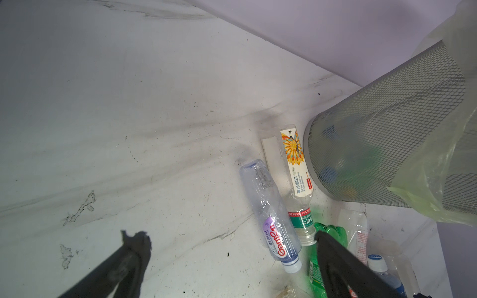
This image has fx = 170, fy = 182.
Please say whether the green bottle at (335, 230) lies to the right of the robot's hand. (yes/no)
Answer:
yes
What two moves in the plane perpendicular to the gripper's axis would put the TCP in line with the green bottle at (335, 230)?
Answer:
right 19.2 cm and down 19.0 cm
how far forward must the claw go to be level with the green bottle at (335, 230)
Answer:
about 15.5 cm
